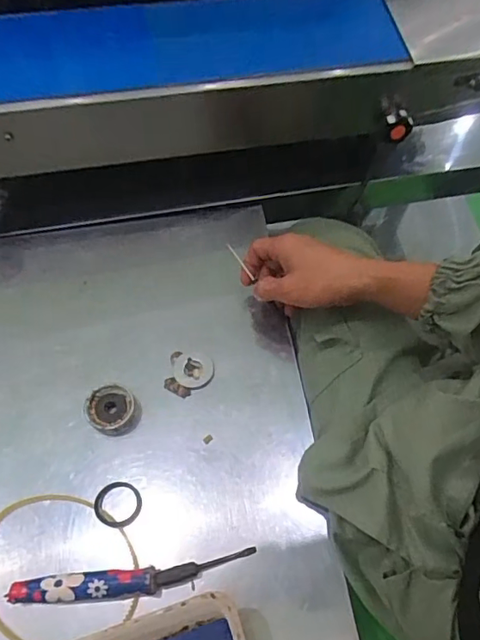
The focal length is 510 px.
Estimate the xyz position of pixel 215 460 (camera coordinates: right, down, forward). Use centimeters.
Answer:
(-2.3, 14.2, 49.7)

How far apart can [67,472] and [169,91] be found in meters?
0.393

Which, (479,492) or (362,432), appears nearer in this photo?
(479,492)

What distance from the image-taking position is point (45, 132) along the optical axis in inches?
21.62

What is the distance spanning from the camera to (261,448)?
0.497 m

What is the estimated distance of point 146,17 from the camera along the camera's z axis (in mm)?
635

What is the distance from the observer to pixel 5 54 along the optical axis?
65.4 cm

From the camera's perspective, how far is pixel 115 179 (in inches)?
24.99

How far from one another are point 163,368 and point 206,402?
6.0 cm

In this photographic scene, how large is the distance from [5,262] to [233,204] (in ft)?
0.918

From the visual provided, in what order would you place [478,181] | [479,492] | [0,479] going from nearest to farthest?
1. [479,492]
2. [0,479]
3. [478,181]

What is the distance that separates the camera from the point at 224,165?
2.077ft

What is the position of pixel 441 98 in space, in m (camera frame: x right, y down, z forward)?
(0.235, -0.253, 0.599)

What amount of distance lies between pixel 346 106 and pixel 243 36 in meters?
0.161

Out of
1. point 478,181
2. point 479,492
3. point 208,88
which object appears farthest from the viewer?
point 478,181

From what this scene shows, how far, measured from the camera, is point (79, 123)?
0.547m

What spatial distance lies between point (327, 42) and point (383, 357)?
0.470 m

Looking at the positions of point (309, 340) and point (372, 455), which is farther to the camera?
point (309, 340)

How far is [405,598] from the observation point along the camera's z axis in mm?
381

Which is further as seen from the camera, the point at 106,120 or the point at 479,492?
the point at 106,120

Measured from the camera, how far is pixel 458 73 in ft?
1.905

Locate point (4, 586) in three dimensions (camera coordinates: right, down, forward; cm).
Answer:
(-20.6, 23.6, 43.7)

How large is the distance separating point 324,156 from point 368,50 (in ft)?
0.769
